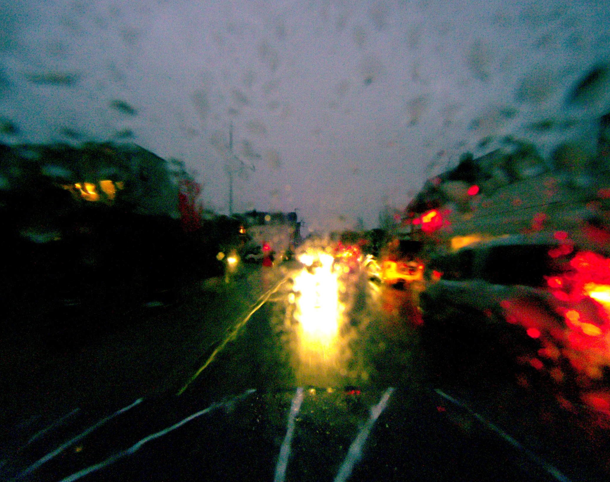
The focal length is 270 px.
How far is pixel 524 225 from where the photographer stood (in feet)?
38.1

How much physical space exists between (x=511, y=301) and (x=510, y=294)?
33 centimetres

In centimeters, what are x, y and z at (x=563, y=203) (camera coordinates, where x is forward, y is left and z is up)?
(1087, -1016, 144)

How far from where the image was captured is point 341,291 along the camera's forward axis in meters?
10.8

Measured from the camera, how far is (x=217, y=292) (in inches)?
416

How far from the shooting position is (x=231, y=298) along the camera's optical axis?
937 cm

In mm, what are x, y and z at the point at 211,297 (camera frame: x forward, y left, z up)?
(10227, 3637, -2210)

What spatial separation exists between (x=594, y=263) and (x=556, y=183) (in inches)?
459

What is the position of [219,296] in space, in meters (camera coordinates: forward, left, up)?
(9.63, 3.15, -2.03)

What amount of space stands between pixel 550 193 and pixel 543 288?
1120cm

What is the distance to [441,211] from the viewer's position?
21.2 metres

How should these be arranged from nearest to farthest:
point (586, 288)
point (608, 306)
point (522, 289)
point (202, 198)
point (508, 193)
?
point (608, 306), point (586, 288), point (522, 289), point (508, 193), point (202, 198)

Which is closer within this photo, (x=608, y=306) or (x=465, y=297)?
(x=608, y=306)

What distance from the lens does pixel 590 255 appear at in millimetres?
2671

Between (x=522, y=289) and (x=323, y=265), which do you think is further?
(x=323, y=265)

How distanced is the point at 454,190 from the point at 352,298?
23.2m

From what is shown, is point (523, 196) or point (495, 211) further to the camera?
point (495, 211)

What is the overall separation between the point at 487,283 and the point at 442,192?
28918 mm

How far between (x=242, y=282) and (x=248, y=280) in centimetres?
56

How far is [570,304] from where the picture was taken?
2609 millimetres

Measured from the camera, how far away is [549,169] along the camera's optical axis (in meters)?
27.4

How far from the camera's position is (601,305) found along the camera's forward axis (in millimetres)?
2465

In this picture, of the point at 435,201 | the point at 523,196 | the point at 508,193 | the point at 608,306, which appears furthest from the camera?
the point at 435,201
